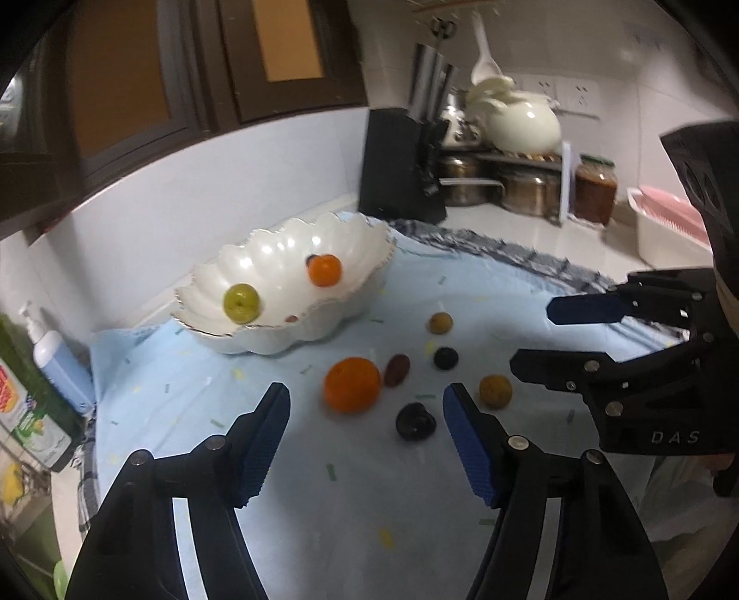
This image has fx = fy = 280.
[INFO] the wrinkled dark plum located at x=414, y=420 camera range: 18.4 centimetres
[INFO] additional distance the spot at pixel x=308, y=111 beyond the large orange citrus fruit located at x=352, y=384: 27.8 centimetres
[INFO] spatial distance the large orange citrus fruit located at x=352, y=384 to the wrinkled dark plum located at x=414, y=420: 5.3 centimetres
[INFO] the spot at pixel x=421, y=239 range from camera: 45.9 centimetres
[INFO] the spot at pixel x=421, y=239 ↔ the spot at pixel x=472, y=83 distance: 39.6 centimetres
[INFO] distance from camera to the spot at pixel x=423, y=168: 43.5 centimetres
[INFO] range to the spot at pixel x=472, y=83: 42.9 centimetres
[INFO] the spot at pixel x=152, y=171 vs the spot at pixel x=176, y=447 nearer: the spot at pixel x=176, y=447
